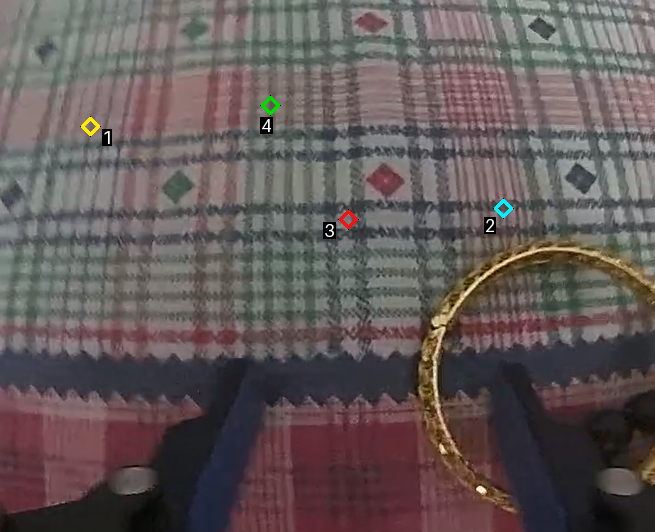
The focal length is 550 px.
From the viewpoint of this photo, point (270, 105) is 142 mm away.
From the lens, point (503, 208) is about 133 mm away.
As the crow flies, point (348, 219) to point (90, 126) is 78 mm.
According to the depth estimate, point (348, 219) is 133 mm from the camera.
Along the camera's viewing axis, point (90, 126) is 142 mm out.
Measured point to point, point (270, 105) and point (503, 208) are 66 mm apart.
